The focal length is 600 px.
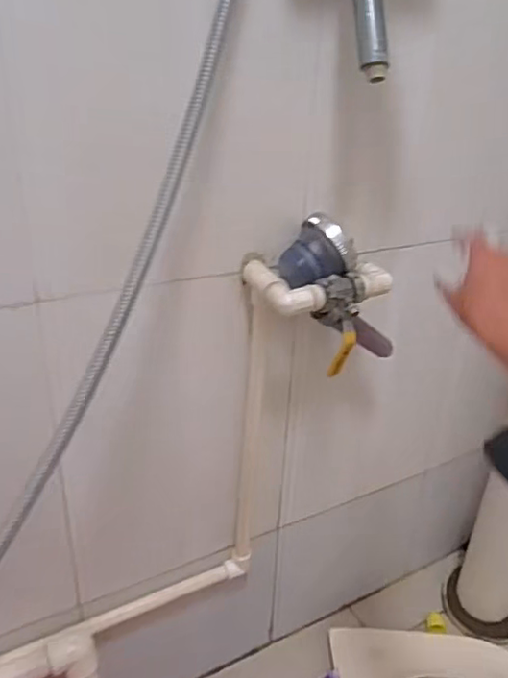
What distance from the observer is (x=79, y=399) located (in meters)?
0.488

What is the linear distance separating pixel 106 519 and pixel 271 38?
60.6 cm

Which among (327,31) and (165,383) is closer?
(327,31)

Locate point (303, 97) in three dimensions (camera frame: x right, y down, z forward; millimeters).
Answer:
(54, -259, 626)

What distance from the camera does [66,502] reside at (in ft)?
2.408

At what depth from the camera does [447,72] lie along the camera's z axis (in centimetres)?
69.8

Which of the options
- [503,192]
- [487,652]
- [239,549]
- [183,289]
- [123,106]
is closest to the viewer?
[123,106]

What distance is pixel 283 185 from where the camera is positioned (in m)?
0.668

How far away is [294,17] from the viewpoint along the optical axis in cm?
58.0

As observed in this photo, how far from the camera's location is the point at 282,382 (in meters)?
0.790

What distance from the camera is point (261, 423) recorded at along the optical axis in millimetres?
790

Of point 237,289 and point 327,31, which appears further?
point 237,289

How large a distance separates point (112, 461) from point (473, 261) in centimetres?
49.9

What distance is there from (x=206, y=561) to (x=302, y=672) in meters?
0.297

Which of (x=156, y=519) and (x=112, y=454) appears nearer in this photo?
(x=112, y=454)

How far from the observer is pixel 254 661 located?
105.5cm

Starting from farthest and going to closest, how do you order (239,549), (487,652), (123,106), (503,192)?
(487,652) > (239,549) > (503,192) > (123,106)

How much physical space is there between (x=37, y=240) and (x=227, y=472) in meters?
0.447

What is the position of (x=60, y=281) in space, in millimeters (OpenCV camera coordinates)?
(-190, -57, 604)

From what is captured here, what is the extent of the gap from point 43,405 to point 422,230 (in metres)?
0.509

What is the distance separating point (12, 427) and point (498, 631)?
0.954 meters

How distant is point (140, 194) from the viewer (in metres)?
0.612

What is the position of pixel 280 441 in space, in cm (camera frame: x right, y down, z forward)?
(3.9, 14.4, 85.0)
